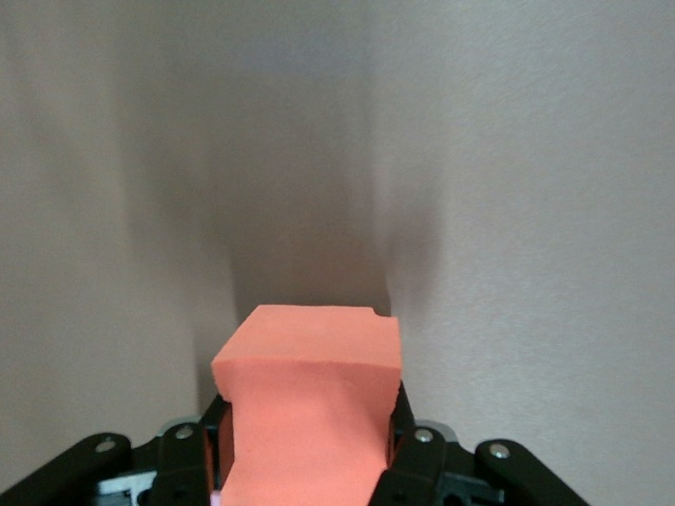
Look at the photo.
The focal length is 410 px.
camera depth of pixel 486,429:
192 millimeters.
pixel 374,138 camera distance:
176 millimeters.
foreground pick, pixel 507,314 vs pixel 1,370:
Pixel 507,314.
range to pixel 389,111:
173 millimeters.
